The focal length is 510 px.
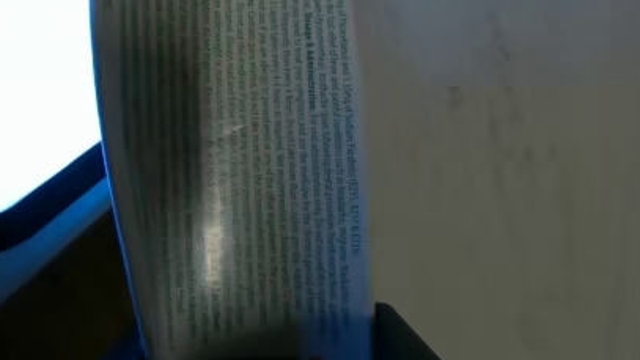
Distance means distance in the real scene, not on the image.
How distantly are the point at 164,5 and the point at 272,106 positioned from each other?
0.069 feet

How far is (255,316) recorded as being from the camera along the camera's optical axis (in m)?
0.072

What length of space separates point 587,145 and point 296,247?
0.381ft

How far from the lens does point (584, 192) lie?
0.167 m

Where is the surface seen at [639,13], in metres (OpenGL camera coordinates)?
(0.077, 0.041, -0.134)

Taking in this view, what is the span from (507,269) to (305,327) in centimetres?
13.4

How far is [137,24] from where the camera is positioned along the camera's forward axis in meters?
0.069

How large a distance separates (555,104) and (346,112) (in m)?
0.096

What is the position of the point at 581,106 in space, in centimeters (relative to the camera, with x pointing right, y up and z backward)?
(7.1, 2.0, -14.9)

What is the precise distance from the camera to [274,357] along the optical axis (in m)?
0.072

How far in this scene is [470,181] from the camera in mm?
168

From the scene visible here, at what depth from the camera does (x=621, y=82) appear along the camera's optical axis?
0.144 meters

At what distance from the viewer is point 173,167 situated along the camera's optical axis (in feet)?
0.231

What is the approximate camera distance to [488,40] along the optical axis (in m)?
0.140

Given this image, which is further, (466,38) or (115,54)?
(466,38)

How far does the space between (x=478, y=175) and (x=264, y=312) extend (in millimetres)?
111

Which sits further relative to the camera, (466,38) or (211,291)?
(466,38)

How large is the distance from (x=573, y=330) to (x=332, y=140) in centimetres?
16.6

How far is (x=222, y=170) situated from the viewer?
0.235 ft

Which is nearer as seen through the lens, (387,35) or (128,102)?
(128,102)

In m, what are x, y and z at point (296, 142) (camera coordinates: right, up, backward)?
(-0.004, 0.005, -0.074)
